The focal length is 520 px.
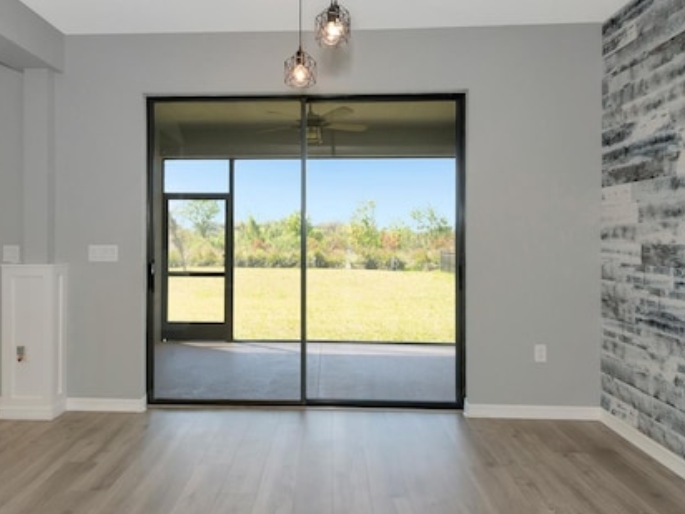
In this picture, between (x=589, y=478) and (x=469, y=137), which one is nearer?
(x=589, y=478)

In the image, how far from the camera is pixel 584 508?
2.61 metres

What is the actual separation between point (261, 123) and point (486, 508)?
3.01m

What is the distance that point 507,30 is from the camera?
377cm

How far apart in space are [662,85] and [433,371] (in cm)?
277

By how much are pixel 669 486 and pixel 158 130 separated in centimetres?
398

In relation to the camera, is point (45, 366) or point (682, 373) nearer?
point (682, 373)

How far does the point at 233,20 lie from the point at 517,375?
10.6 feet

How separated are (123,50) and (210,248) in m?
1.66

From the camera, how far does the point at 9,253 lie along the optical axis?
369 cm

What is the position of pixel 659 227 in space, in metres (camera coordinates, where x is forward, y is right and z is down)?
(3.17, 1.85, -0.18)

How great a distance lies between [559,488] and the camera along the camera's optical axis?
2807mm

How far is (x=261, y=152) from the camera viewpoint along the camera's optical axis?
13.5 ft

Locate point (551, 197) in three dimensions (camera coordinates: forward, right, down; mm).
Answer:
(3813, 1486, -436)

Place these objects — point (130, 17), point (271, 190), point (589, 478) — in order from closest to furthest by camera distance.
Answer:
point (589, 478)
point (130, 17)
point (271, 190)

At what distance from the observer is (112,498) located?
2536 mm

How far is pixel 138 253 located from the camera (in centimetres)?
380

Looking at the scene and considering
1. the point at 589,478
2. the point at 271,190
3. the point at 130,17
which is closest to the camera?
the point at 589,478

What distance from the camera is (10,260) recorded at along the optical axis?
369cm

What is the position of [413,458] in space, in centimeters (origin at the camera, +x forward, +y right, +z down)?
(312, 40, 117)

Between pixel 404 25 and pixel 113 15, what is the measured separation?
205 centimetres

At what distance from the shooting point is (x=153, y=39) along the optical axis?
3760 mm

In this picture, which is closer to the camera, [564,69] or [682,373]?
[682,373]
